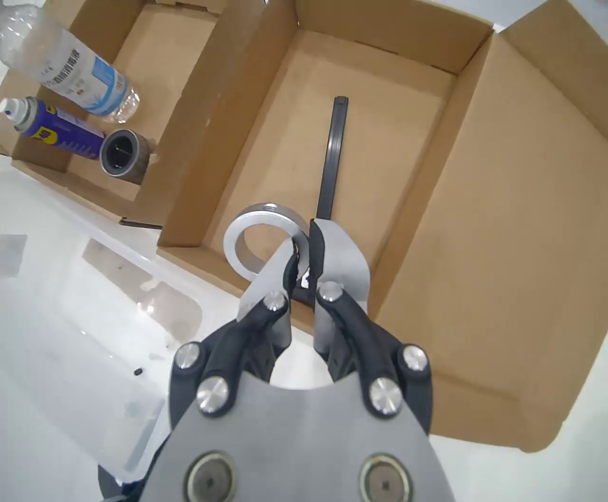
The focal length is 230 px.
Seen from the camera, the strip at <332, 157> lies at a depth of 25 centimetres.
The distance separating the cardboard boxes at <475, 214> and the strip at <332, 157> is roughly 15 centimetres.
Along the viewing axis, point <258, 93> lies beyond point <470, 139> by 8 centimetres.
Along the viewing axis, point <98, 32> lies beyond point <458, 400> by 9 centimetres.
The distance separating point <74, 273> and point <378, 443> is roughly 42 centimetres.
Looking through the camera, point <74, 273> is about 30 centimetres away.
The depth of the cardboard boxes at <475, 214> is 19 centimetres.
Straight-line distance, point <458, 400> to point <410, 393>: 18 centimetres.
